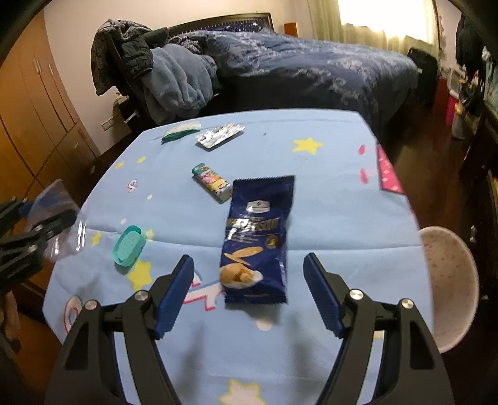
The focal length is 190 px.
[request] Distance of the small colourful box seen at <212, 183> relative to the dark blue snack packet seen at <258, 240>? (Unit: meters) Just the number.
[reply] 0.102
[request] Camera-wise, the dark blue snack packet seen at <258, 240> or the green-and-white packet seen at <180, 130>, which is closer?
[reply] dark blue snack packet
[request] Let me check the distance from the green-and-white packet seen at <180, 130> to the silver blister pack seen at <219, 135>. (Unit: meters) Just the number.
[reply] 0.108
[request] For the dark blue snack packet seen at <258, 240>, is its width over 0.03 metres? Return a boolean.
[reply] True
